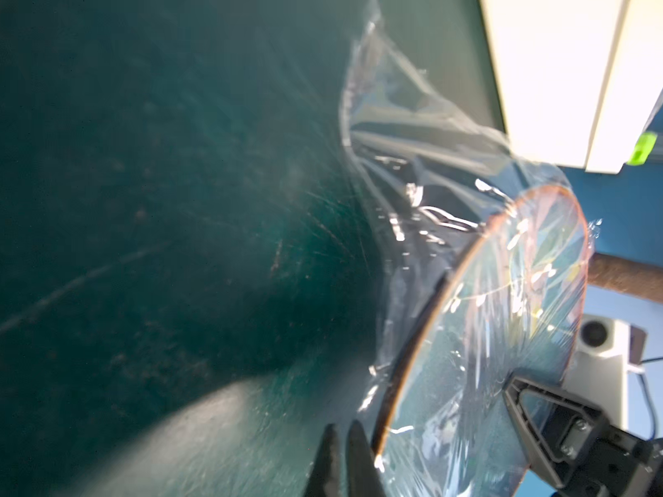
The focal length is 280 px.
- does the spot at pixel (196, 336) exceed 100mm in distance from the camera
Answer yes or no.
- No.
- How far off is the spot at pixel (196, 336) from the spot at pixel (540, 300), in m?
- 0.190m.
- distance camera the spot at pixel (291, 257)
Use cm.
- 8.8cm.
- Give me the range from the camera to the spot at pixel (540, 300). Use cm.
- 16.6cm.
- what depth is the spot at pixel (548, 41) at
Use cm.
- 12.1cm.
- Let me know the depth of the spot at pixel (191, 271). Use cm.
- 6.7cm.
